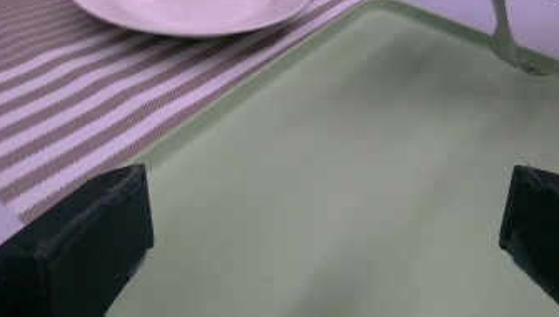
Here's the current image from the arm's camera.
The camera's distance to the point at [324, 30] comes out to 0.315 meters.
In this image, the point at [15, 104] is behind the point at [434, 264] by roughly 0.059 meters.
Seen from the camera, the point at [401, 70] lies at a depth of 0.302 meters.
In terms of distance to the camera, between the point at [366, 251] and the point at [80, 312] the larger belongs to the point at [366, 251].
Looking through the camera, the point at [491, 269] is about 0.186 meters away.
